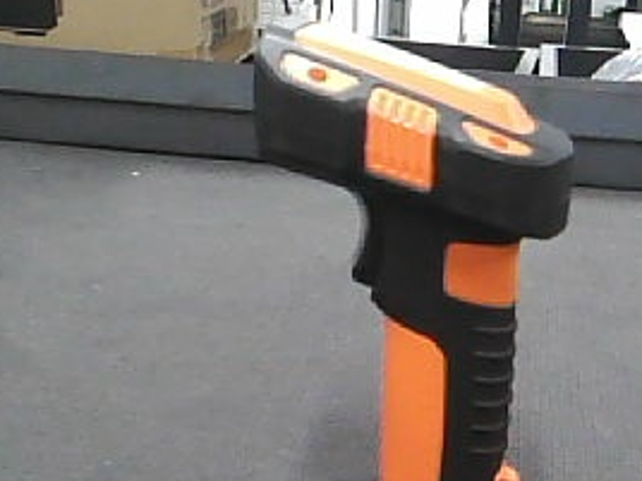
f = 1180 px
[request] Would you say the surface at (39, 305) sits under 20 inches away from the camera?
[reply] no
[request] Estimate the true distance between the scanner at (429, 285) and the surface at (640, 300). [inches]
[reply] 13.6
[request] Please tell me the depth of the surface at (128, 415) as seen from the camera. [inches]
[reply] 21.5
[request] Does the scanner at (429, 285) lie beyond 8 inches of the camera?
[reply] yes
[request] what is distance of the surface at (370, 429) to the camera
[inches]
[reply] 21.0
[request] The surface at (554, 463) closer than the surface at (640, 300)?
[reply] yes
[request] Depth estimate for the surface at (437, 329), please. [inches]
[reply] 15.2
